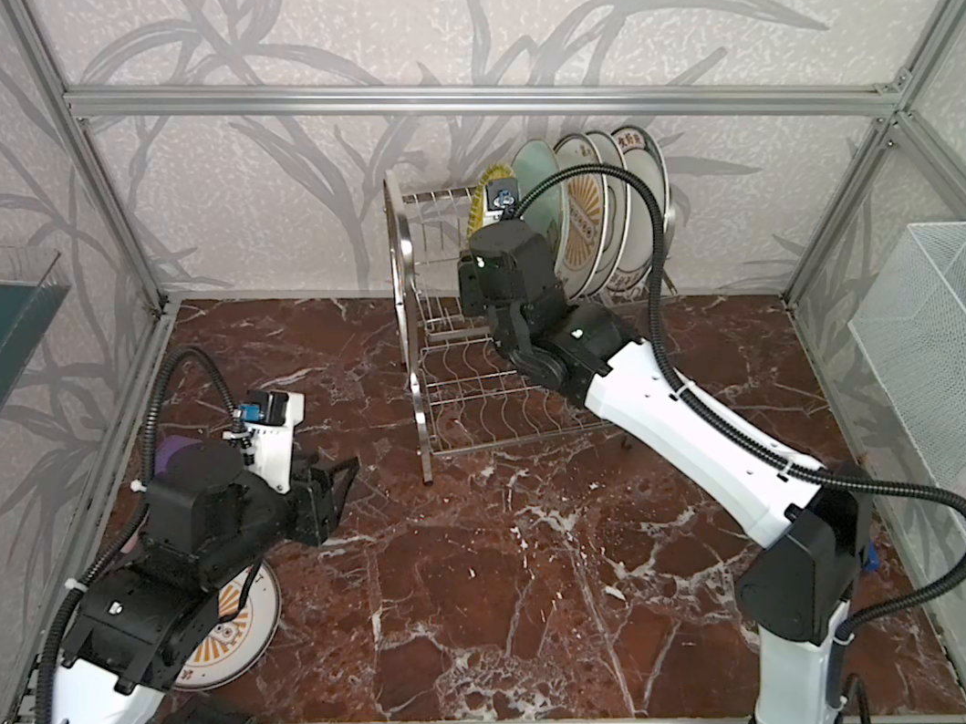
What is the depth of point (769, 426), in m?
1.07
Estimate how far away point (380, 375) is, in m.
1.12
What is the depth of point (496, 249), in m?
0.58
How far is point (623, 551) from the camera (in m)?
0.94
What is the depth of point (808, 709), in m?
0.60
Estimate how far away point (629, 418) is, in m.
0.55
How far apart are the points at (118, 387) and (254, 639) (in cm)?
55.2
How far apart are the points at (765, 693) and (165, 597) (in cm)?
54.1
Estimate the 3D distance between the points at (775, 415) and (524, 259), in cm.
71.7
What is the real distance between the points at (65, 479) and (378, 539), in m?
0.49
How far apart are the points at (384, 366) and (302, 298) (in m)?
0.23
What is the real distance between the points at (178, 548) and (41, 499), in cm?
57.7
